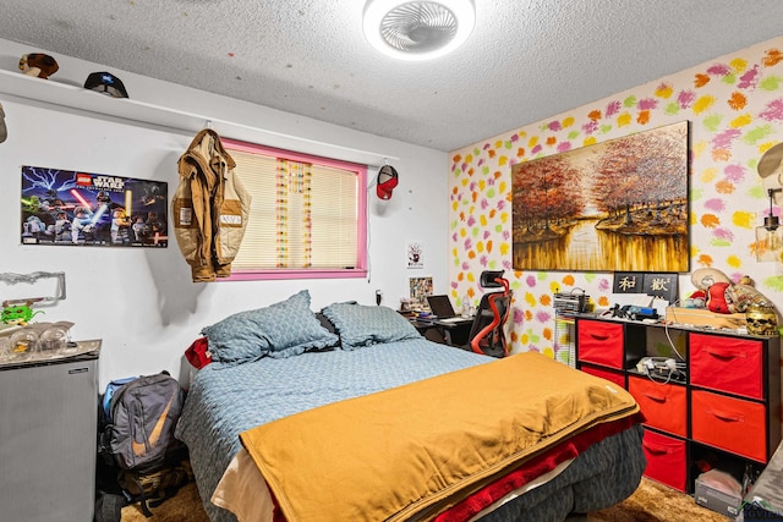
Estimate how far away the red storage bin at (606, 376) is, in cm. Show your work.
Opposite edges: (580, 366), (625, 385)
Physical span ≈ 33.3 cm
Span in pixels = √((625 - 580)² + (385 - 366)²) = 49 px
Focal length ≈ 380 px
Distance = focal length · physical span / span in pixels = 380 · 33.3 / 49 = 258.2 cm
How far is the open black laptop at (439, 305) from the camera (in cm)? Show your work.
Opposite edges: (436, 294), (445, 319)
Physical span ≈ 26.6 cm
Span in pixels = √((445 - 436)² + (319 - 294)²) = 27 px
Distance = focal length · physical span / span in pixels = 380 · 26.6 / 27 = 374.4 cm
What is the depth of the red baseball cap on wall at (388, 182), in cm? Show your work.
Opposite edges: (391, 165), (382, 200)
Physical span ≈ 33.2 cm
Span in pixels = √((391 - 382)² + (200 - 165)²) = 36 px
Distance = focal length · physical span / span in pixels = 380 · 33.2 / 36 = 350.4 cm
